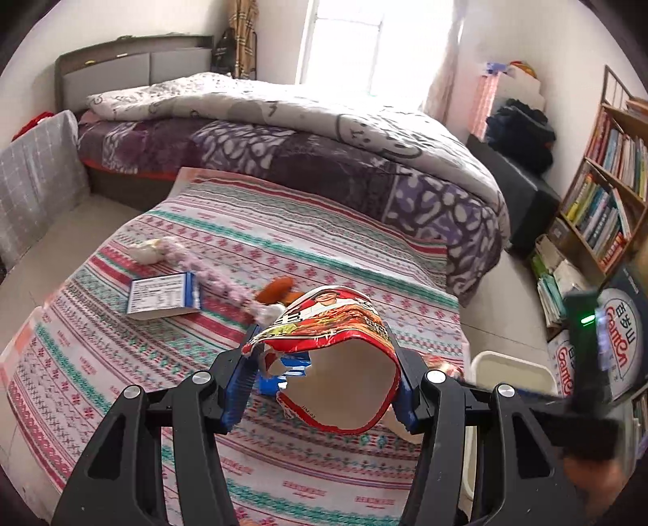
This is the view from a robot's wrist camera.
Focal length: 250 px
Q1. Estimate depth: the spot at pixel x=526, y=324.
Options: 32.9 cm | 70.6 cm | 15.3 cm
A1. 70.6 cm

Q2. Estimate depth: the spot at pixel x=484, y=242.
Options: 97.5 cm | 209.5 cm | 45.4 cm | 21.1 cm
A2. 45.4 cm

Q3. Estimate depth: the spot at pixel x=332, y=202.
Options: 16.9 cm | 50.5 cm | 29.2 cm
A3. 50.5 cm

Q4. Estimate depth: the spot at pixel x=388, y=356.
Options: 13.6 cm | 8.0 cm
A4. 8.0 cm

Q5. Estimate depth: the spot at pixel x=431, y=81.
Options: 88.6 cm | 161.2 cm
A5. 161.2 cm

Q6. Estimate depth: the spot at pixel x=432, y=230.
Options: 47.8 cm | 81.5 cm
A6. 47.8 cm

